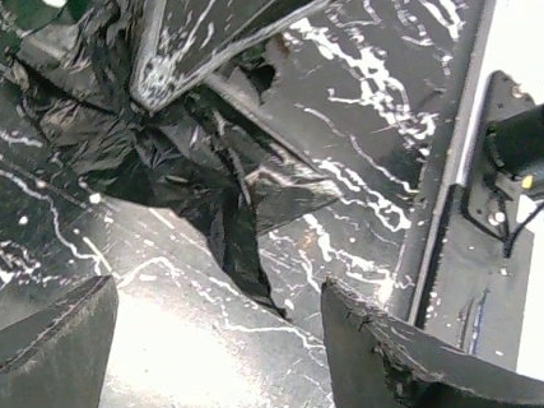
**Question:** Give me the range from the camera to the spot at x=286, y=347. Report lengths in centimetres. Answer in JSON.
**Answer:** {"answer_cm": 37.6}

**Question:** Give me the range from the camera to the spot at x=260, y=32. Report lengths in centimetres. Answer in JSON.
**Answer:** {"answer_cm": 13.4}

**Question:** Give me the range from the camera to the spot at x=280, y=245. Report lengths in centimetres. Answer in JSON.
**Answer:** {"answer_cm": 39.7}

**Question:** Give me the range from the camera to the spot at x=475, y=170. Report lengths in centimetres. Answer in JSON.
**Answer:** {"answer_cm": 53.0}

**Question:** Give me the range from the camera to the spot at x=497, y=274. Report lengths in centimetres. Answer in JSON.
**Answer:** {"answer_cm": 51.4}

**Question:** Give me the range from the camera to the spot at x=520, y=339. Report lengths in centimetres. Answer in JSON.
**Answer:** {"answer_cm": 50.6}

